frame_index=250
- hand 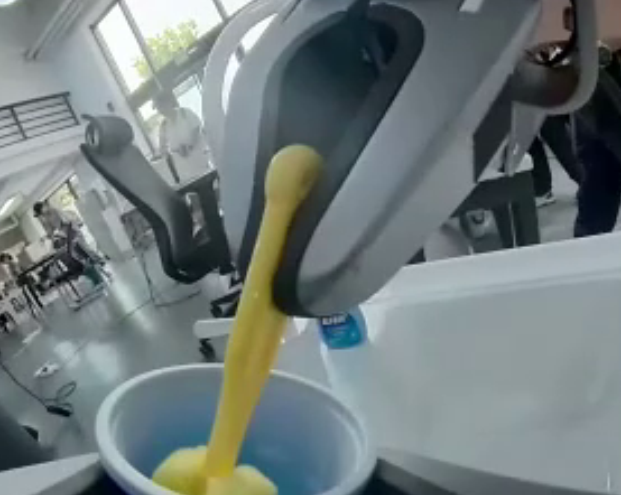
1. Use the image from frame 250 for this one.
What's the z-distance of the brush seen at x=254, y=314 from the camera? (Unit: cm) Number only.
7.9
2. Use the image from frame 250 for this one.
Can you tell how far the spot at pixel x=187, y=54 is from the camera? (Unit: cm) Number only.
460.1
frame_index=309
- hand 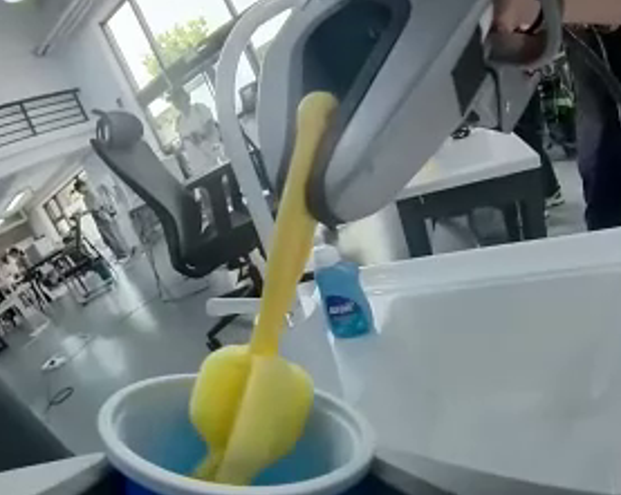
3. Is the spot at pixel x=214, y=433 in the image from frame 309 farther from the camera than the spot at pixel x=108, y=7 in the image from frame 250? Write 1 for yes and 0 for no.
0
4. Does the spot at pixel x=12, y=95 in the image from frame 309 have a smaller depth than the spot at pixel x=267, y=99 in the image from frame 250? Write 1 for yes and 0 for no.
0
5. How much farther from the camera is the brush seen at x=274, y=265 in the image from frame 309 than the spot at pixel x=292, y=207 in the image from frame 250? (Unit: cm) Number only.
2.6
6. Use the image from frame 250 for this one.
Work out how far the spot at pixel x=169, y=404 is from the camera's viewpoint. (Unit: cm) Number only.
10.3
